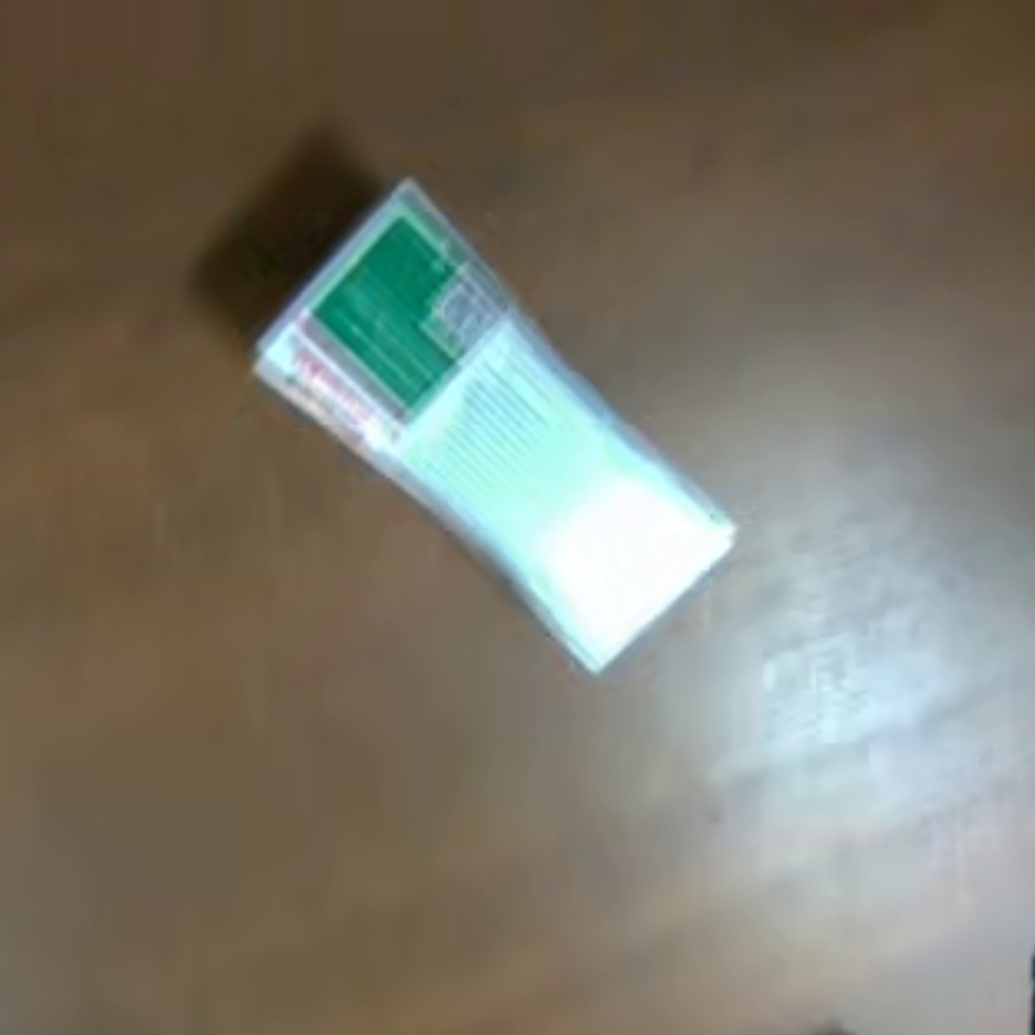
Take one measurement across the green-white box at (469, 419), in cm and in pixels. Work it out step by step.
Physical span ≈ 12.2 cm
Edges: (324, 265), (656, 619)
Apparent span = sqrt((656 - 324)^2 + (619 - 265)^2) = 485 px
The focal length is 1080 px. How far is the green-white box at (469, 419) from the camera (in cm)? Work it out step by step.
Distance from the camera = focal length * physical span / apparent span = 1080 * 12.2 / 485 = 27.2 cm
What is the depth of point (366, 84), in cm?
25.4
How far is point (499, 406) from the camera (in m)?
0.256
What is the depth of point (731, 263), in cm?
28.1
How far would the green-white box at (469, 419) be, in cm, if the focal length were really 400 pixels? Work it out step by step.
Distance from the camera = focal length * physical span / apparent span = 400 * 12.2 / 485 = 10.1 cm
